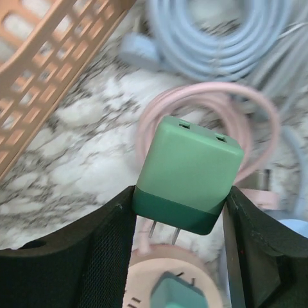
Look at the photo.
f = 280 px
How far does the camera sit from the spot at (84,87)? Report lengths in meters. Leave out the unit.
0.249
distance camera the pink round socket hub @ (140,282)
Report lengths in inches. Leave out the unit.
8.9
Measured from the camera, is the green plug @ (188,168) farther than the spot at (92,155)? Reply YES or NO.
NO.
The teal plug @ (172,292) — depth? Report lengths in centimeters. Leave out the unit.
19.7
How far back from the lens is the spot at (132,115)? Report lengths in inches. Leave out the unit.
9.9
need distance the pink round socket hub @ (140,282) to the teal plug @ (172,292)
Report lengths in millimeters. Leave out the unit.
39
